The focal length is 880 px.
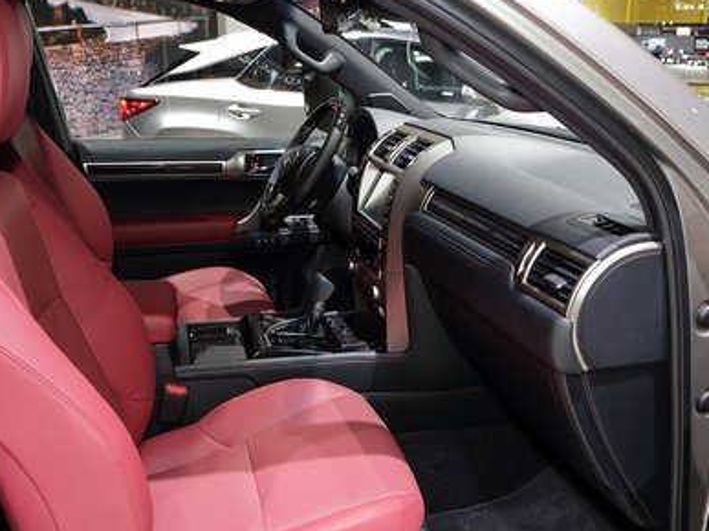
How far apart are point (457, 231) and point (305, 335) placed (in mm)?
783

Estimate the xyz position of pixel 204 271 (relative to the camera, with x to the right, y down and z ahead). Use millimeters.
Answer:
(-503, 22, 2953)

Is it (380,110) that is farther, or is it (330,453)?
(380,110)

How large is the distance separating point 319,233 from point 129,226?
704 mm

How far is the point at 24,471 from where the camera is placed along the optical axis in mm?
1202

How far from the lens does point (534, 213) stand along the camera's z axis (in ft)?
5.59

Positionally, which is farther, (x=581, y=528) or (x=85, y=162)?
(x=85, y=162)

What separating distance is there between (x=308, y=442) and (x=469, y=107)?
1.56 m

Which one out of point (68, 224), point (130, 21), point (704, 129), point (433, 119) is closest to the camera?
point (704, 129)

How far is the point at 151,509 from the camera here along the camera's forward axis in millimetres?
1327

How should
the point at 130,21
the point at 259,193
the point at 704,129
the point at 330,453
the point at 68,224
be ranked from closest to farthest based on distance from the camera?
the point at 704,129 < the point at 330,453 < the point at 68,224 < the point at 259,193 < the point at 130,21

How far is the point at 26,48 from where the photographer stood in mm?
1458

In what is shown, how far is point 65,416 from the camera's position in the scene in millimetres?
1195

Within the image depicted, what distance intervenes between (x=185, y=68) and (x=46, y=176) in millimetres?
3726

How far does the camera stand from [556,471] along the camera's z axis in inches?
92.9

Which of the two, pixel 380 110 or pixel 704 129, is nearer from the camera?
pixel 704 129

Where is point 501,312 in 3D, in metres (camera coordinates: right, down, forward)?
(0.28, 0.09, 1.70)

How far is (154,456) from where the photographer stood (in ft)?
5.73

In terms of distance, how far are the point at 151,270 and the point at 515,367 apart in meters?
1.84

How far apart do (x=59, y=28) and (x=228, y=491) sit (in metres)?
3.44

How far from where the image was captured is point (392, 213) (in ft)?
7.69

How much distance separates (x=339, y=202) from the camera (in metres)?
2.93

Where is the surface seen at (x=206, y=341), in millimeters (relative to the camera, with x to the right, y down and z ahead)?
(-413, 212, 2451)
